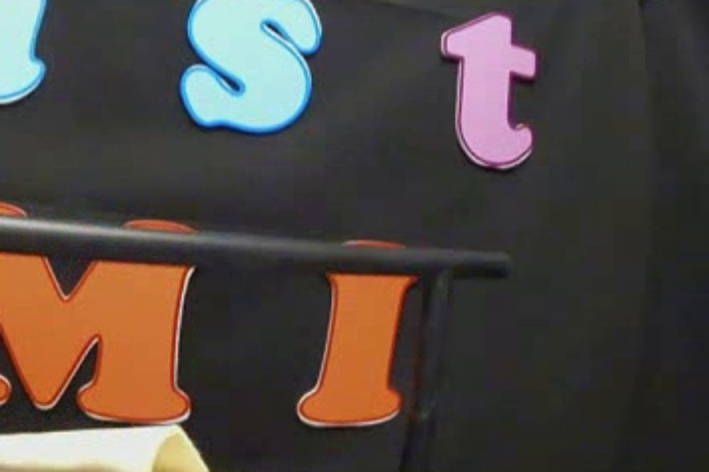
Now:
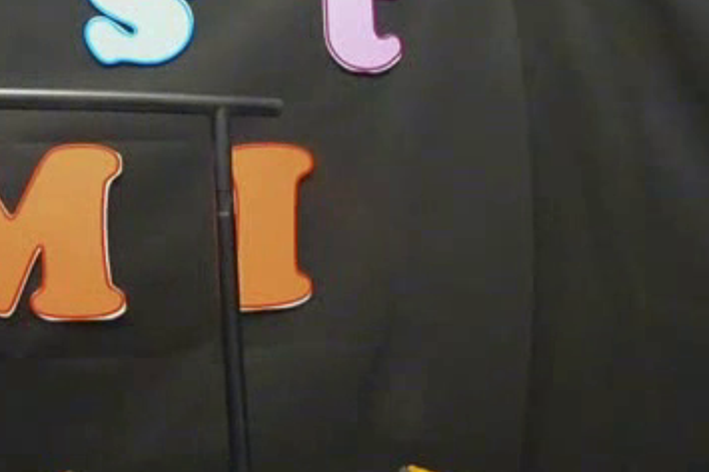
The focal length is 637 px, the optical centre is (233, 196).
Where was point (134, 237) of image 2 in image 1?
[210, 336]
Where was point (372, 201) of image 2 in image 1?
[480, 314]
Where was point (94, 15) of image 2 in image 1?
[195, 61]
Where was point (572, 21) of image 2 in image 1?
[707, 126]
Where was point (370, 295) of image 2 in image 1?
[459, 418]
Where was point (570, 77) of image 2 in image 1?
[698, 189]
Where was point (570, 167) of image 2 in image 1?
[683, 289]
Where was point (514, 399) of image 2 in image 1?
out of view
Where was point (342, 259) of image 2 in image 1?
[437, 378]
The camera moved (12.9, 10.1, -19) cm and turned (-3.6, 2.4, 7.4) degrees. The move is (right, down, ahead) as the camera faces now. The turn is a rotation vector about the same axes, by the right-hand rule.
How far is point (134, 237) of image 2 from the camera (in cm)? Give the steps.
Match in image 1: (210, 336)
Lens distortion: too large to triangulate
Estimated depth ≈ 113.9 cm
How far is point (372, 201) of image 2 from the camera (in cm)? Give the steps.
Match in image 1: (480, 314)
Lens distortion: too large to triangulate
Estimated depth ≈ 124.6 cm
